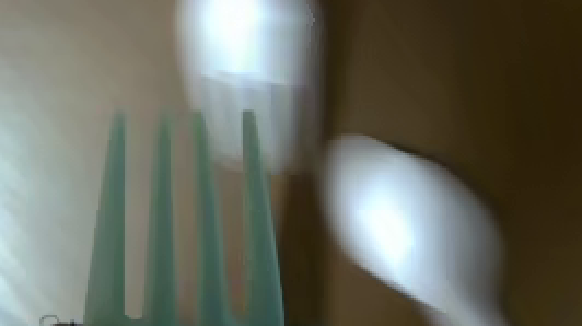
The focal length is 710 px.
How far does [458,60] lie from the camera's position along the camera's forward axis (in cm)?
23.8

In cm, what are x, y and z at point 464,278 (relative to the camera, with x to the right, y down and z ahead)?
(5.7, 3.9, 25.8)

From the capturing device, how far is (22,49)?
206 millimetres

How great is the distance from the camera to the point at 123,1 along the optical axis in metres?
0.209

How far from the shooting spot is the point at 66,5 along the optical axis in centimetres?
20.6

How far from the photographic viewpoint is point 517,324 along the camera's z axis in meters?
0.266

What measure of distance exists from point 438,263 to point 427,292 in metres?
0.011

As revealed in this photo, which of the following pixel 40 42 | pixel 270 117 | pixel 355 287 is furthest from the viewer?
pixel 355 287

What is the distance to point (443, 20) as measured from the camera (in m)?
0.233

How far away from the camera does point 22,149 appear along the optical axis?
213 mm

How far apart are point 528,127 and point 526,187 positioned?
20 millimetres

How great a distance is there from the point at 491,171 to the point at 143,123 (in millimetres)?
116

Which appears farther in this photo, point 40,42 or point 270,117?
point 270,117

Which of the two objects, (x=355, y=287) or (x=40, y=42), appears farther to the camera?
(x=355, y=287)

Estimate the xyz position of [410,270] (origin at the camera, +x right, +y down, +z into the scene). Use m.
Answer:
(0.038, 0.036, 0.252)

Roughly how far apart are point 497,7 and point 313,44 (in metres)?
0.060

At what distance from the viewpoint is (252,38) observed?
220 millimetres

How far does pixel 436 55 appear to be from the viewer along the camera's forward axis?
23.6 cm

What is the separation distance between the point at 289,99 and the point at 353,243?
0.054 m

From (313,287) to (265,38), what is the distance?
8.5cm

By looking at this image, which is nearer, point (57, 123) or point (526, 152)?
point (57, 123)

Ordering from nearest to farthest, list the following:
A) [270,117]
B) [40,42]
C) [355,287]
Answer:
[40,42], [270,117], [355,287]

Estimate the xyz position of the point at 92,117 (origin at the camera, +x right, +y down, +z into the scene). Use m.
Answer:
(-0.062, -0.014, 0.216)
